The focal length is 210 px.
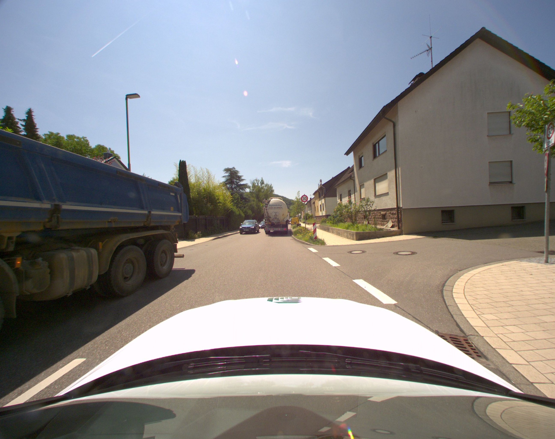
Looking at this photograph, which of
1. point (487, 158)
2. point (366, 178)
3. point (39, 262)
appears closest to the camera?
point (39, 262)

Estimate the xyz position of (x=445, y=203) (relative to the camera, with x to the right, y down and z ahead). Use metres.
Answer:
(9.35, -0.84, 11.84)

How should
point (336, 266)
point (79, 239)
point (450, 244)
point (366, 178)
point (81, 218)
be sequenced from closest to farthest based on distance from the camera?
point (81, 218) < point (79, 239) < point (336, 266) < point (450, 244) < point (366, 178)

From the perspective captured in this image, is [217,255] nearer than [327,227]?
Yes

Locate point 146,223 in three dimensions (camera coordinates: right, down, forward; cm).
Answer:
(-335, 13, 516)

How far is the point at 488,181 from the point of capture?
38.4 feet

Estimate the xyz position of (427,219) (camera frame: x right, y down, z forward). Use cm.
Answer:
(842, 8, 1193)

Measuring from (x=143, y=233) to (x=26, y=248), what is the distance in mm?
2250

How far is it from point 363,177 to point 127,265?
1791 cm

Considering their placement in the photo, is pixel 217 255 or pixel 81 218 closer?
pixel 81 218

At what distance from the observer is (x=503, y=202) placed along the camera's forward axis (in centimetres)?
1166

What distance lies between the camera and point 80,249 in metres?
3.55

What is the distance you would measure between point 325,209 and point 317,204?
10.9m

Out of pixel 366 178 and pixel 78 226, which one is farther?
pixel 366 178

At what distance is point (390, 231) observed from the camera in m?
12.2

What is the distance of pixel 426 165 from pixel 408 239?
4482 millimetres

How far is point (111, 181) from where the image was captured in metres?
4.04

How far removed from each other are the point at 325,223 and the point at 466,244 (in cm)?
1723

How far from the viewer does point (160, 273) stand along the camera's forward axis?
6.03 meters

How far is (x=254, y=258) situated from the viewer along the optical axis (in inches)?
330

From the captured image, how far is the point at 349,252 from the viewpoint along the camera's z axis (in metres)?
8.90

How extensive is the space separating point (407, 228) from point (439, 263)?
6.88 metres

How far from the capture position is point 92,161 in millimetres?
3561
